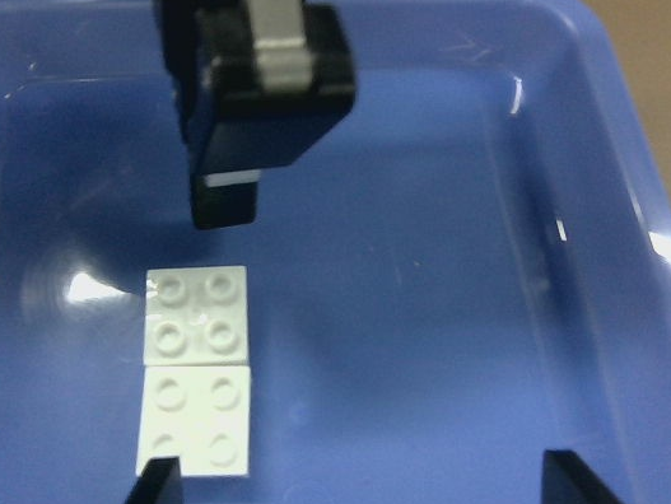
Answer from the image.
viewer distance to the surface at <363, 253> = 8.7 inches
measured depth of the surface at <498, 139> = 9.7 inches
est. distance the surface at <643, 488> to the surface at <498, 139> = 5.4 inches
the surface at <406, 327> depth (from camera) = 8.3 inches
